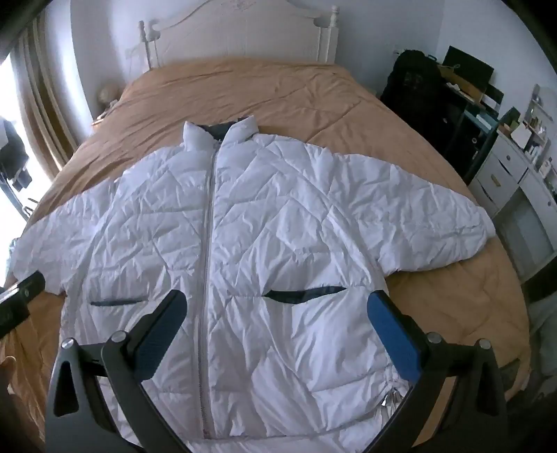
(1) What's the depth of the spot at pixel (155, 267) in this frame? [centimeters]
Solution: 30.6
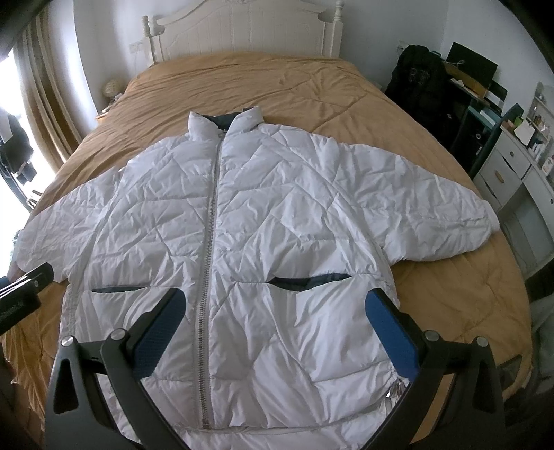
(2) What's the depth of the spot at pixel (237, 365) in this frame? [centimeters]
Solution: 22.8
